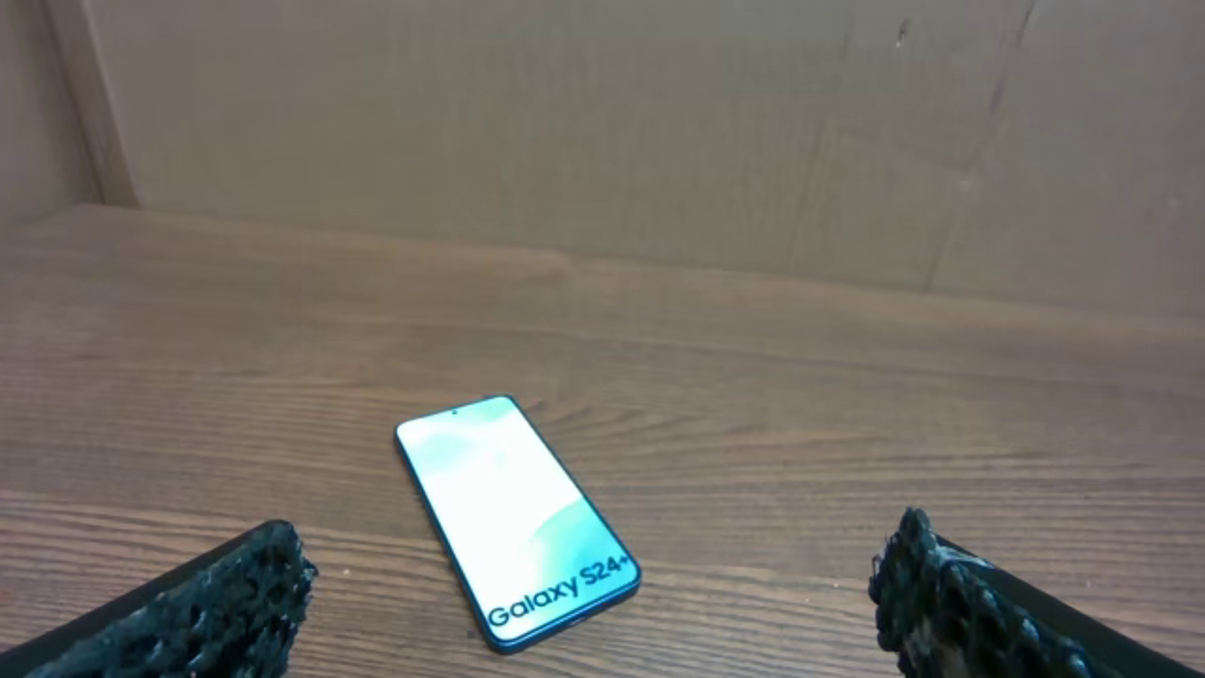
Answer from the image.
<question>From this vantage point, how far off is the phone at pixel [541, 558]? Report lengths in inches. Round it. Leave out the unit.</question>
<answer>11</answer>
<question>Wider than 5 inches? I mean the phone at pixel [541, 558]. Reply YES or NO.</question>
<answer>NO</answer>
